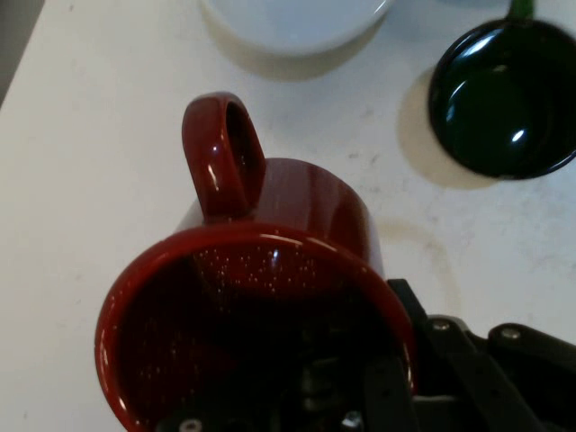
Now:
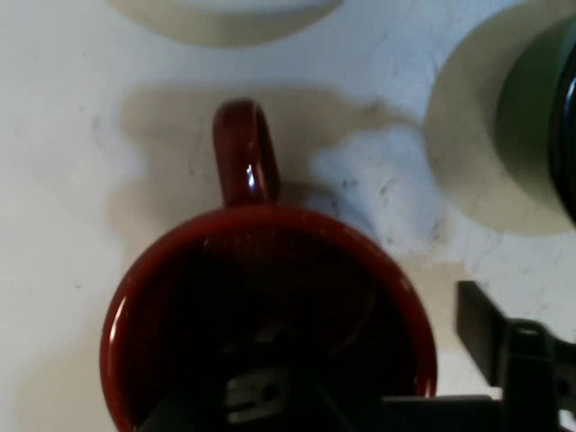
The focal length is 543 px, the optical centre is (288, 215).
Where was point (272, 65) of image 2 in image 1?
[312, 89]
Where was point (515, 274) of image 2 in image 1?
[452, 214]
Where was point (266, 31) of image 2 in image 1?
[310, 71]
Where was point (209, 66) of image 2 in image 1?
[278, 90]
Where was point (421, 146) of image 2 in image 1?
[395, 135]
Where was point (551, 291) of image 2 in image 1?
[475, 225]
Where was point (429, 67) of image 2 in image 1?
[400, 91]
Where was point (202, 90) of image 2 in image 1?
[273, 103]
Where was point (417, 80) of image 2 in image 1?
[393, 98]
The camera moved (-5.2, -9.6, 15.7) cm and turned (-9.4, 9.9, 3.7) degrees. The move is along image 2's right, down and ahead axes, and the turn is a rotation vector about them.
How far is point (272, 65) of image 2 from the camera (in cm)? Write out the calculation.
In image 1: (312, 89)
Lens distortion: small
Without the rotation = (312, 89) rotated by (9.4, -9.9, -3.7) degrees = (205, -10)
Disparity in y = -10 - 65 = -75 px
Pixels from centre = -10 - 215 = -225 px
Depth = (focal length · move down - pixels from centre · move ahead) / disparity = (543 · (-9.6) - (-225) · 15.7) / (-75) = (-5212.8 - (-3532.5)) / (-75) = -1680.3 / (-75) = 22.4 cm
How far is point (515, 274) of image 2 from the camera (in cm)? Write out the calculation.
In image 1: (452, 214)
Lens distortion: small
Without the rotation = (452, 214) rotated by (9.4, -9.9, -3.7) degrees = (352, 118)
Disparity in x = 352 - 515 = -163 px
Pixels from centre = 352 - 288 = 64 px
Depth = (focal length · move right - pixels from centre · move ahead) / disparity = (543 · (-5.2) - 64 · 15.7) / (-163) = (-2823.6 - 1004.8) / (-163) = -3828.4 / (-163) = 23.5 cm
